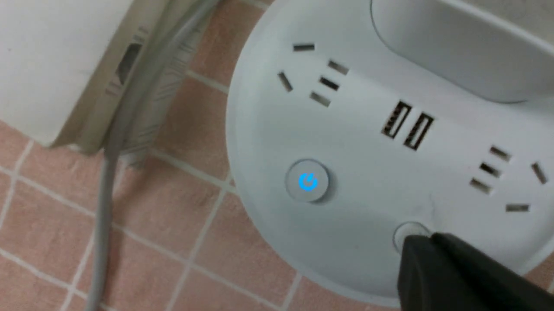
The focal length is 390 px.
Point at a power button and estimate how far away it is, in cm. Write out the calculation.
Location: (306, 180)
Edges: (285, 180), (328, 180)
Span in pixels = 328 − 285 = 43 px
Real span ≈ 1.6 cm
Distance from the camera = focal length × real span / span in pixels = 390 × 1.6 / 43 = 14.5 cm
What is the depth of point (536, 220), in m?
0.14
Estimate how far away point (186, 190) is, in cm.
18.6
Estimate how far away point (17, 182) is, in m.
0.20
